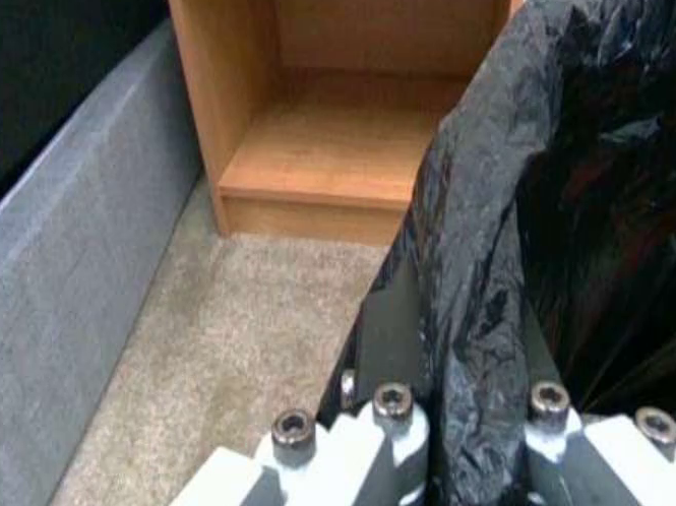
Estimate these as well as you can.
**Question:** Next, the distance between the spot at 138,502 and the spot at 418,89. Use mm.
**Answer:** 622 mm

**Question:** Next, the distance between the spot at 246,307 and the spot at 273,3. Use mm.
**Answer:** 432 mm

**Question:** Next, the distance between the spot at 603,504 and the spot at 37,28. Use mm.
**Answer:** 627 mm

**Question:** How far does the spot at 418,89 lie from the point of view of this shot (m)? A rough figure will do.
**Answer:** 0.85 m

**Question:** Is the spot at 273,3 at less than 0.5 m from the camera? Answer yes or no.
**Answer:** no

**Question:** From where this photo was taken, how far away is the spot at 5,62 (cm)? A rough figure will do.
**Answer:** 52 cm

